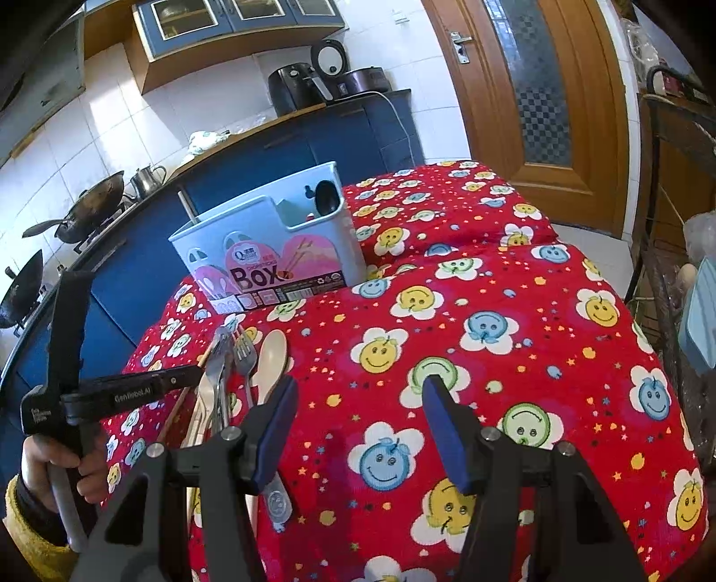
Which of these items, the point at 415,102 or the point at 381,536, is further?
the point at 415,102

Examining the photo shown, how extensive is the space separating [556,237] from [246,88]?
4.973ft

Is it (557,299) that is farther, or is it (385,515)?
(557,299)

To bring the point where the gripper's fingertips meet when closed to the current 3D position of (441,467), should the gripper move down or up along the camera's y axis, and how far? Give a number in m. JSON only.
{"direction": "down", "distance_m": 0.039}

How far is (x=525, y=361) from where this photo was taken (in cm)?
13.6

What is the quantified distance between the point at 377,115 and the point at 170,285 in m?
1.109

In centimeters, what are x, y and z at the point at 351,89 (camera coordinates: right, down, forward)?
(-3.5, -111.2, 105.2)

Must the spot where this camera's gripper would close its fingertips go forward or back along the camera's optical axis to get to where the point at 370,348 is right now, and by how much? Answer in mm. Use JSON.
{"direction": "forward", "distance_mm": 57}

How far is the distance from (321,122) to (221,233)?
0.889 metres

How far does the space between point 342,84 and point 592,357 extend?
1.510 m

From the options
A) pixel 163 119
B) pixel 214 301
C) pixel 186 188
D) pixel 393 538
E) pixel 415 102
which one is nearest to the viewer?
pixel 393 538

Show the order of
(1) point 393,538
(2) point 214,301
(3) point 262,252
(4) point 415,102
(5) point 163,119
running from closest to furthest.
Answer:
1. (1) point 393,538
2. (3) point 262,252
3. (2) point 214,301
4. (5) point 163,119
5. (4) point 415,102

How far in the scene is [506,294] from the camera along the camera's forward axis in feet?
0.582

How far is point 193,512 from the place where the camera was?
0.388 ft

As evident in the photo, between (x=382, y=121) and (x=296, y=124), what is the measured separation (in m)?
0.501

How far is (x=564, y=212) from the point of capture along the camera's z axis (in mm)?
1035

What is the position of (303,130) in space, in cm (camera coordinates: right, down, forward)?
(-19.7, -63.9, 80.5)

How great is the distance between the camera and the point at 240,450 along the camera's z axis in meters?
0.070

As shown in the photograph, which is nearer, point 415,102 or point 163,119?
point 163,119

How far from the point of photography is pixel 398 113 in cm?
112.9

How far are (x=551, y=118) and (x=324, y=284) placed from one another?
4.407 feet

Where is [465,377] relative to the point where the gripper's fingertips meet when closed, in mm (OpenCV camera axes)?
(59, 1, 15)

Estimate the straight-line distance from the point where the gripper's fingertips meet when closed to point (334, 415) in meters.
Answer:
0.040

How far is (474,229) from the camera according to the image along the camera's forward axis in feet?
0.851

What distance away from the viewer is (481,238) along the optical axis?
259mm

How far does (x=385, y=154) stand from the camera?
1144 mm

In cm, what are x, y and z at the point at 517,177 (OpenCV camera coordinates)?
(80.2, -67.1, 110.0)
